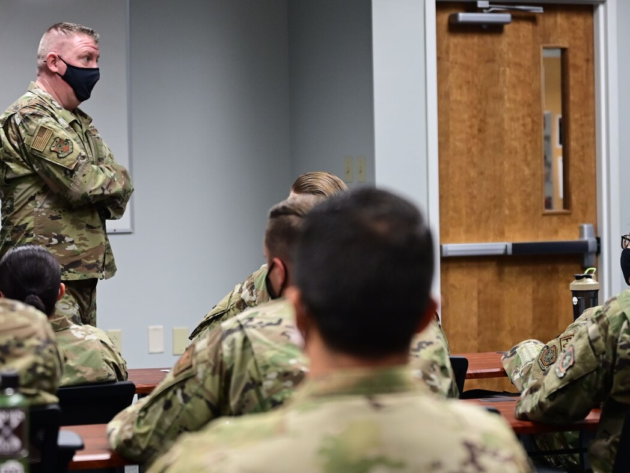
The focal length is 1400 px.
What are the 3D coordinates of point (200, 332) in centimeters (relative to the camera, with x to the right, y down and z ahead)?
(-35, 29, 426)

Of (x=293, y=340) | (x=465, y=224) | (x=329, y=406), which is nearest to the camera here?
(x=329, y=406)

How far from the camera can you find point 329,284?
1539 millimetres

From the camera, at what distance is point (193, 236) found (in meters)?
7.22

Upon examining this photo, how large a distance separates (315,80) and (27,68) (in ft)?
4.77

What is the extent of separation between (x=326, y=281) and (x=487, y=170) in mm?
5638

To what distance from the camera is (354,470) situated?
57.2 inches

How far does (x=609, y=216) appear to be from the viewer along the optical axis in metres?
7.30

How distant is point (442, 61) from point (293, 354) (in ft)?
15.2

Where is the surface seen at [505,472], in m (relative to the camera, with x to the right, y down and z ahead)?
(0.21, 0.26, 1.54)

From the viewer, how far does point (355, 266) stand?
153 centimetres

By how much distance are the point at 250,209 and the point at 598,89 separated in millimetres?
1911

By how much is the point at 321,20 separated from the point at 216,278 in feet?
4.69

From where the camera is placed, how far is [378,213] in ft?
5.12

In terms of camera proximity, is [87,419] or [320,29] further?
[320,29]

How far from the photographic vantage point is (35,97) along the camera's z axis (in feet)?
17.2

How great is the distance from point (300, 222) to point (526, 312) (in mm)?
4610

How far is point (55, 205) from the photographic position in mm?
5370

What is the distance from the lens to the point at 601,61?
23.9ft

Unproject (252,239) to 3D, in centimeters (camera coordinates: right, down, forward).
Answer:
(-33, 1, 736)

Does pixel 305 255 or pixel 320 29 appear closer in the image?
pixel 305 255

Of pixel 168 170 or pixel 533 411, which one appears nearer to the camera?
pixel 533 411

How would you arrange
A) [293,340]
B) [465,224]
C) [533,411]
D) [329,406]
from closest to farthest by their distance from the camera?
[329,406]
[293,340]
[533,411]
[465,224]
